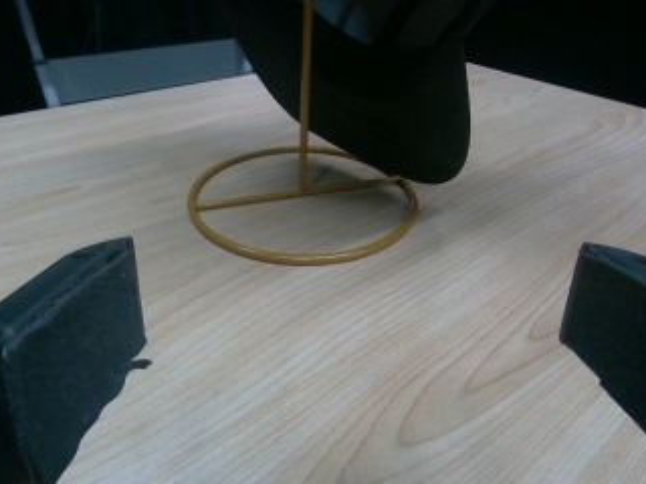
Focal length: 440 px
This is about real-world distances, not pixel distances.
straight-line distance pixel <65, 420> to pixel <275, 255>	18.6 cm
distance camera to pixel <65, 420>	6.7 cm
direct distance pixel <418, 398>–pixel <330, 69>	18.2 cm
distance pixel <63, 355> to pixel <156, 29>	208.5 cm
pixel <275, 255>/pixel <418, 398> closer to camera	pixel <418, 398>
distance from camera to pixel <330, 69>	25.2 cm
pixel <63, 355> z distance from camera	6.7 cm
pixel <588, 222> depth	30.0 cm
